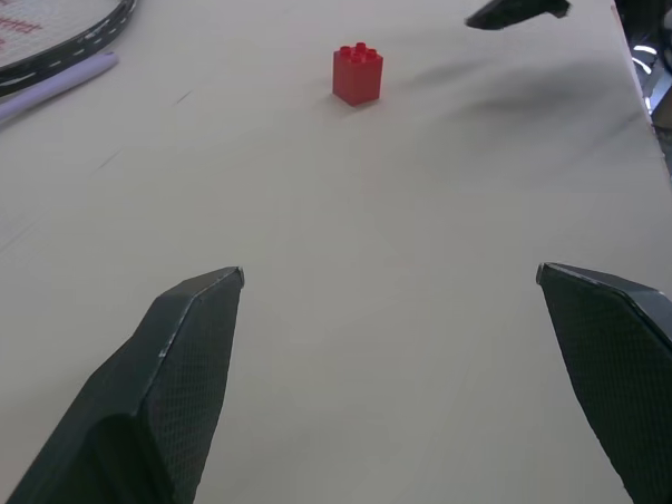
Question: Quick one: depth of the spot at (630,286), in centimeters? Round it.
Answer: Roughly 8 cm.

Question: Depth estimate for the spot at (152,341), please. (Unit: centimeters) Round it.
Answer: The spot at (152,341) sits about 7 cm away.

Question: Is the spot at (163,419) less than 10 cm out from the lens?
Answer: Yep.

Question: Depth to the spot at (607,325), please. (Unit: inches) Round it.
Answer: 3 in from the camera.

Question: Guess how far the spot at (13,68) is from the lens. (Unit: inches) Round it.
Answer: Approximately 14 in.

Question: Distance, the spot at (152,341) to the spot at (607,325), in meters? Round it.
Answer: About 0.07 m apart.

